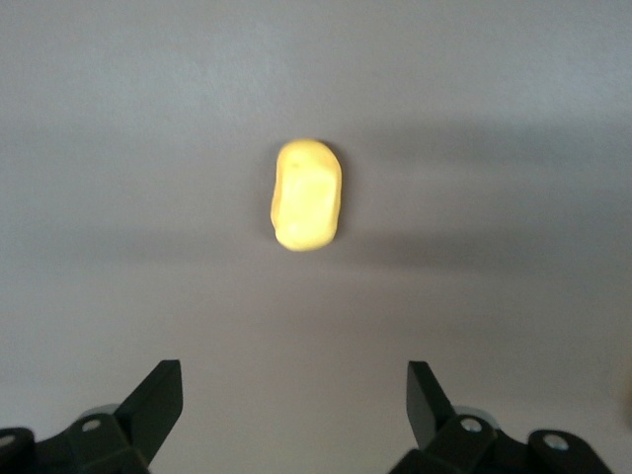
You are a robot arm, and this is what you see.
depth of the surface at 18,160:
36.0 centimetres
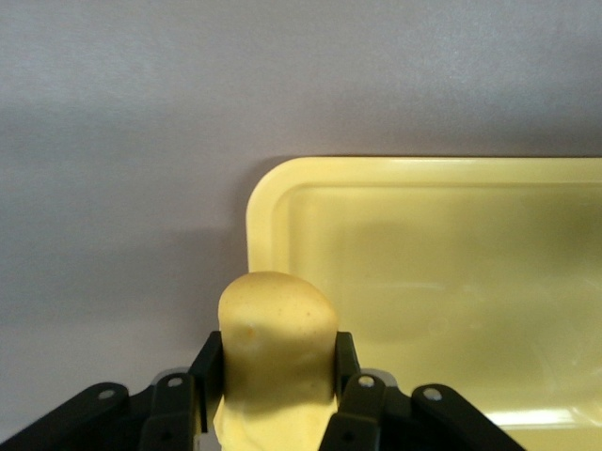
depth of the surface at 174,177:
23.3 centimetres
